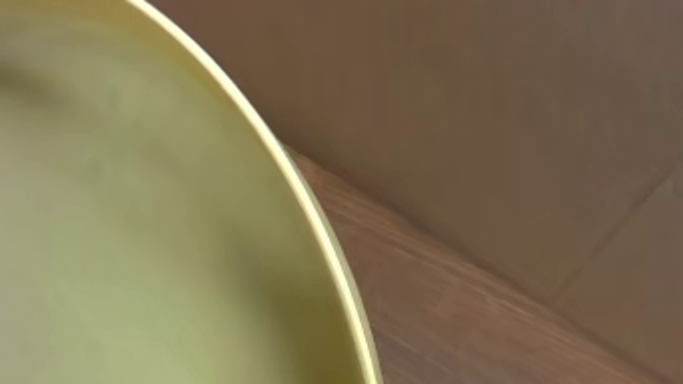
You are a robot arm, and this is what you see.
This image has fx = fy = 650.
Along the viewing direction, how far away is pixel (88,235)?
approx. 0.134 meters
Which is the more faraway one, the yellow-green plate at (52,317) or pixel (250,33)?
pixel (250,33)
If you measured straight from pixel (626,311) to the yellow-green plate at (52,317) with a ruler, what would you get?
approx. 0.472 meters
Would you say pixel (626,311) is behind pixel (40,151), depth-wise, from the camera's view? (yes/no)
yes
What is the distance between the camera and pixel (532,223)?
approx. 0.505 meters
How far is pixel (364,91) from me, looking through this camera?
approx. 0.522 meters
